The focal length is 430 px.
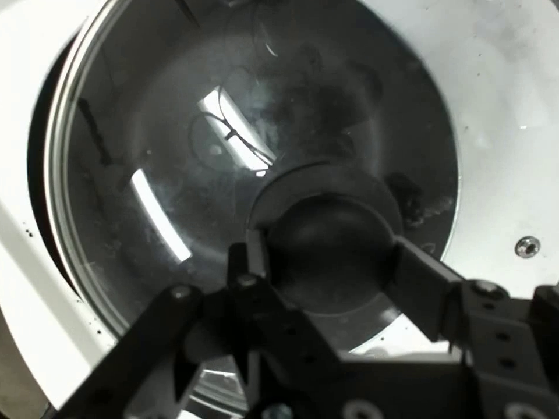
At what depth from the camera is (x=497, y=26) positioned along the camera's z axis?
0.303 meters

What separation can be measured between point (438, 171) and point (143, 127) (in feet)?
0.624

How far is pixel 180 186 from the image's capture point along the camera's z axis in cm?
29.1

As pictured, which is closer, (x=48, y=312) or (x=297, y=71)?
(x=297, y=71)

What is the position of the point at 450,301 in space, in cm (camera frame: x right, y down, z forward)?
(4.8, 2.6, 12.4)

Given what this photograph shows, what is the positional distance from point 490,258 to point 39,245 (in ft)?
1.265

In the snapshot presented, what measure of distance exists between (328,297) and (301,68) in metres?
0.180

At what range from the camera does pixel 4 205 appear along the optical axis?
363 mm

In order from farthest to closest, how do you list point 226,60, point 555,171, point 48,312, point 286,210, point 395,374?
1. point 48,312
2. point 555,171
3. point 226,60
4. point 286,210
5. point 395,374

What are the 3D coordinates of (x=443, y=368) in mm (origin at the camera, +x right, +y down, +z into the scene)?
(36, 35, 98)

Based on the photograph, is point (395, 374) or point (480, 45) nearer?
point (395, 374)

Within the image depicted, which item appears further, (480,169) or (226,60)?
(480,169)

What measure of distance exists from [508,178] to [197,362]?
292 millimetres

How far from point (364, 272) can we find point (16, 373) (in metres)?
1.734

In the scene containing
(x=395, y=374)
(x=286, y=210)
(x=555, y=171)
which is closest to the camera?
(x=395, y=374)

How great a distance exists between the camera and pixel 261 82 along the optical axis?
28.7 cm

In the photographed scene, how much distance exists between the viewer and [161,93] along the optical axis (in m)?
0.265

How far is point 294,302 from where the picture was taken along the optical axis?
153mm

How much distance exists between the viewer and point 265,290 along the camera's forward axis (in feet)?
0.399

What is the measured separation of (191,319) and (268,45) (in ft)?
0.713

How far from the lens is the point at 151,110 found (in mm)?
265

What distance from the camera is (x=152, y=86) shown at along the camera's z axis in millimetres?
258

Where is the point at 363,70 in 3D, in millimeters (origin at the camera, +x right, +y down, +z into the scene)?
(53, -90, 282)
